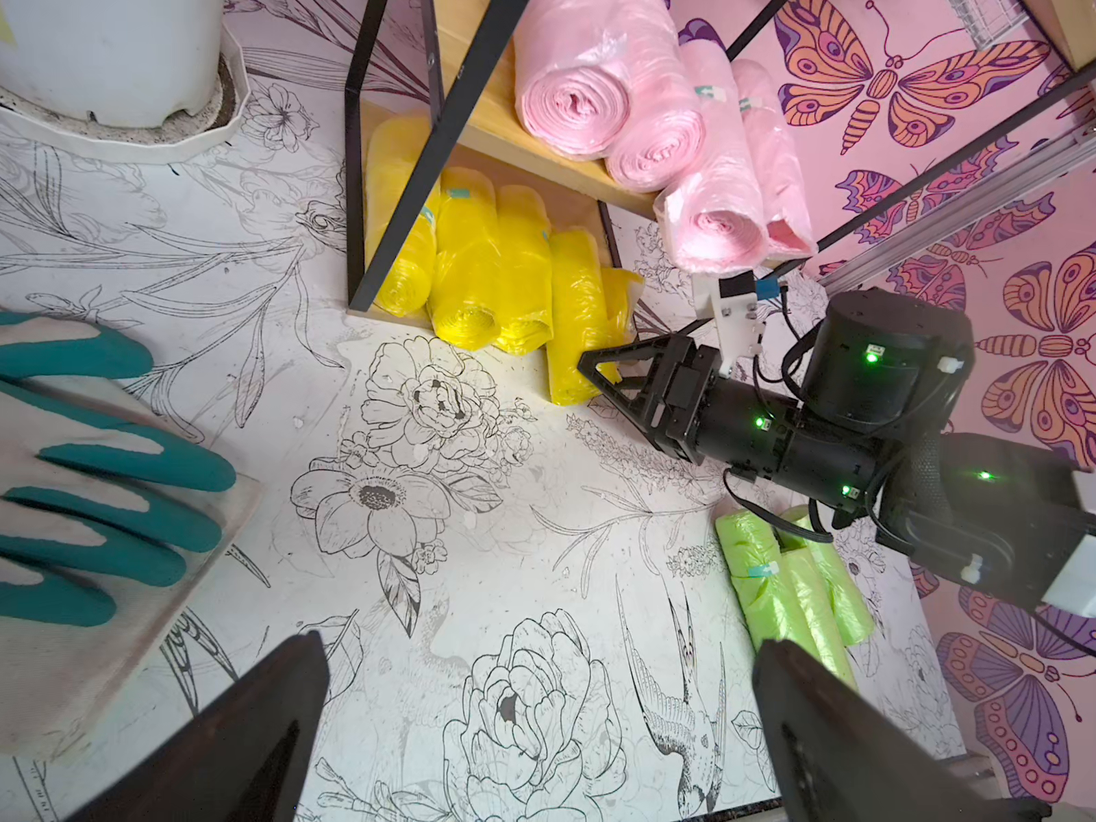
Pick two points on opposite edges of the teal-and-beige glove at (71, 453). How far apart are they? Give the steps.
True size ≈ 12.8 cm
Edges: (71, 321), (71, 624)
Size in the image = 624 - 321 = 303 px
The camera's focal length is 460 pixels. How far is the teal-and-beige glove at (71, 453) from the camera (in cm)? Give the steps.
Distance from the camera = focal length × true size / size in the image = 460 × 12.8 / 303 = 19.4 cm
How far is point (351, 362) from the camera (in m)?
0.323
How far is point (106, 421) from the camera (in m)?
0.212
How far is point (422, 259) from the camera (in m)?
0.310
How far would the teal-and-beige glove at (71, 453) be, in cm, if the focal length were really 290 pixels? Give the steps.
Distance from the camera = focal length × true size / size in the image = 290 × 12.8 / 303 = 12.3 cm
